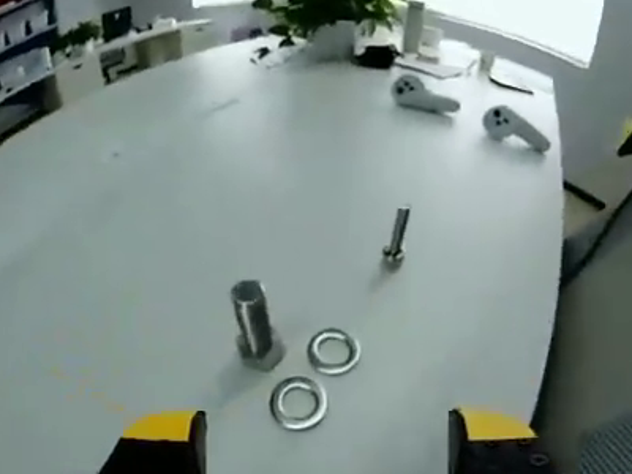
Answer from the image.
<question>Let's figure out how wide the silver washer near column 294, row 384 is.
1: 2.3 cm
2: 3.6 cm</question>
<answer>2: 3.6 cm</answer>
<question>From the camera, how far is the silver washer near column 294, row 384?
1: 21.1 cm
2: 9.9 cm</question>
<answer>1: 21.1 cm</answer>
